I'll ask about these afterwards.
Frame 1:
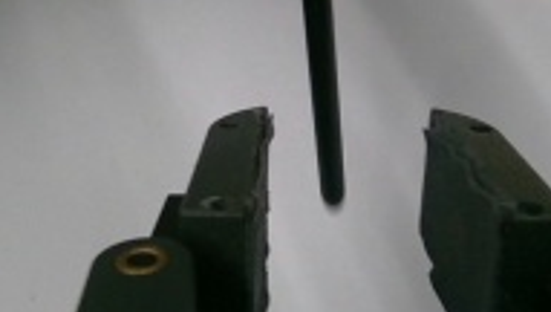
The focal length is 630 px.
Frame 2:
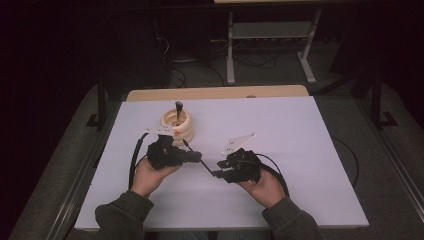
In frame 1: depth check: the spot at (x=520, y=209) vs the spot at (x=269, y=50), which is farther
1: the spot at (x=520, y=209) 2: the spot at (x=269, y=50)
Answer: 2
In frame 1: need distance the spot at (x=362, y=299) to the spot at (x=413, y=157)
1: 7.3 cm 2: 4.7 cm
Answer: 2
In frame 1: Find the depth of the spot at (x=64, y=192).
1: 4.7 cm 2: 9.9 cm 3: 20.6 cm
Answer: 3
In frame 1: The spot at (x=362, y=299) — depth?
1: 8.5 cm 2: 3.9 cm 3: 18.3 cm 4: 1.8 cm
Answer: 3
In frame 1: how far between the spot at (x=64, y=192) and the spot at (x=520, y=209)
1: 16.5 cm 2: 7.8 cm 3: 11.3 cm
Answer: 1
